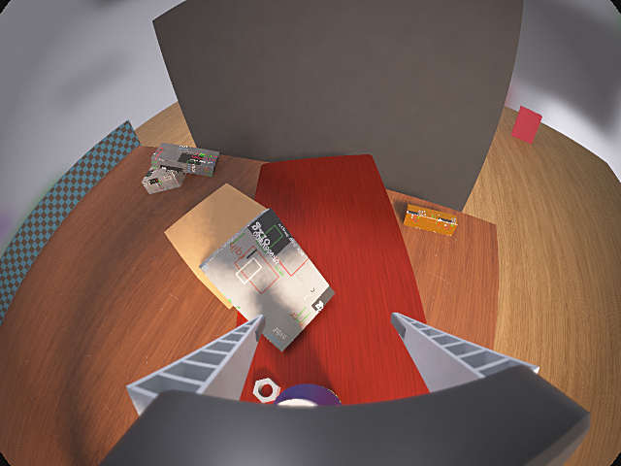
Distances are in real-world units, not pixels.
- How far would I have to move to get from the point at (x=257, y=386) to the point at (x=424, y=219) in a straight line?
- 0.315 m.
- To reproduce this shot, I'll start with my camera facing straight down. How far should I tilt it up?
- 39 deg.
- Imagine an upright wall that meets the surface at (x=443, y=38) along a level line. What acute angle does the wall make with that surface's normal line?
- 90 deg.
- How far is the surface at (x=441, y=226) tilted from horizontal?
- 89 deg.
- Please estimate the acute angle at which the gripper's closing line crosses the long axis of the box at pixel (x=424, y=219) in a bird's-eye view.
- 20 deg.
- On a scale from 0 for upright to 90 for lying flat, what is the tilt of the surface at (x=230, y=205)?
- 90 deg.
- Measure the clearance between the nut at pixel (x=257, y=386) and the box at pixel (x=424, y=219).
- 0.286 m.
